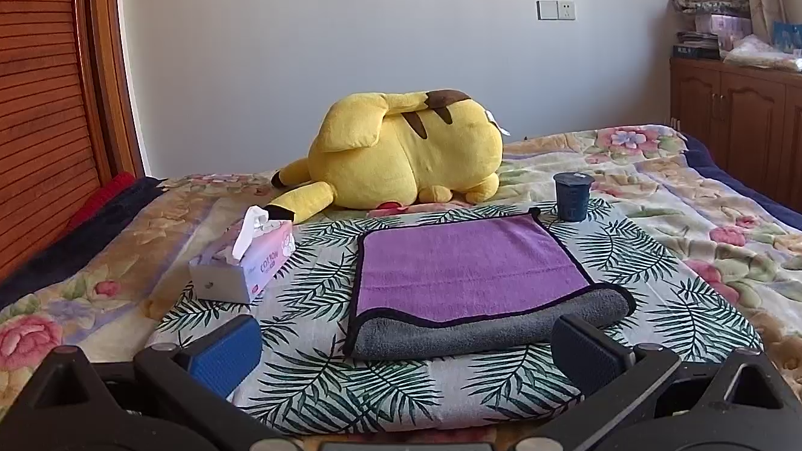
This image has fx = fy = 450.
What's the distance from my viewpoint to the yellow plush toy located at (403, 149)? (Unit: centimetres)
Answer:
84.8 cm or so.
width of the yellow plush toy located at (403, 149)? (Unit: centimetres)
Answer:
Around 21.1 cm, I'd say.
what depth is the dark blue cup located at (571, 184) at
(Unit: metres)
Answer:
Roughly 0.664 m.
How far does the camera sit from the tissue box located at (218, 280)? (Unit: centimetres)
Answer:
Somewhere near 51.9 cm.
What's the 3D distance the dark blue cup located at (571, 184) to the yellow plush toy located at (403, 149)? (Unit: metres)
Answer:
Best guess: 0.330 m.
